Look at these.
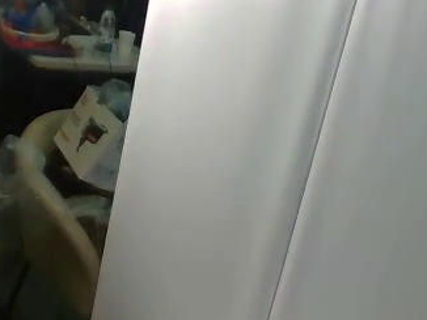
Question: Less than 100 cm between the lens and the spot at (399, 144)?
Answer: yep

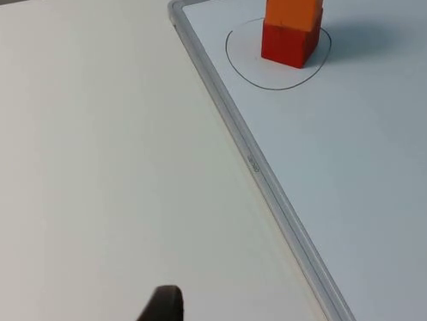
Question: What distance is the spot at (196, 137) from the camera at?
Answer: about 53.6 cm

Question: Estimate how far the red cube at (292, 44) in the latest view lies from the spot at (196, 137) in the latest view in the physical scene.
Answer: about 15.1 cm

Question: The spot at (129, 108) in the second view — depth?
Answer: about 56.8 cm

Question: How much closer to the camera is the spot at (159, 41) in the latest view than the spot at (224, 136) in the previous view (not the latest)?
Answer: 43.2 cm

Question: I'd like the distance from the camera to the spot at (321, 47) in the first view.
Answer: about 92.4 cm

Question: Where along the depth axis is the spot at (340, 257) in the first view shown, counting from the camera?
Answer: about 93.1 cm

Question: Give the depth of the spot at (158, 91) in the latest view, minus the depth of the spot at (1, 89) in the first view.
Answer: -285.7 cm

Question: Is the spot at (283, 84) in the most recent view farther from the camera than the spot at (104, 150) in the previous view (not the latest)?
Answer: nope

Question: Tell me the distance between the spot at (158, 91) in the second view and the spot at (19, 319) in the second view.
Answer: about 28.2 cm

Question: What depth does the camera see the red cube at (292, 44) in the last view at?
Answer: about 57.6 cm

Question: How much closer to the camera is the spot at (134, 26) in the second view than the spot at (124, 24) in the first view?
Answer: 258.3 cm

